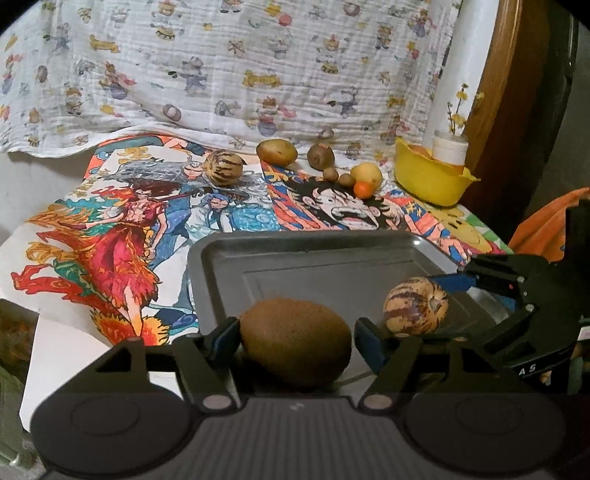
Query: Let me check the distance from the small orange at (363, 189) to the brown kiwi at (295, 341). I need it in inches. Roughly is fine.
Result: 15 inches
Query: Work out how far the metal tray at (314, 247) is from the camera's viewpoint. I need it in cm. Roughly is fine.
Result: 29 centimetres
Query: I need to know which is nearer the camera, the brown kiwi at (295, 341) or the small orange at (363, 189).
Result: The brown kiwi
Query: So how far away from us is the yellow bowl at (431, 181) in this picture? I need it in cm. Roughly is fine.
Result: 51 centimetres
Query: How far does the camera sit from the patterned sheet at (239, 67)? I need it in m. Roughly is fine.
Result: 0.39 metres
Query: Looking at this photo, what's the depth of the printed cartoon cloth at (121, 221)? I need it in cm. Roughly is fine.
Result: 23 centimetres
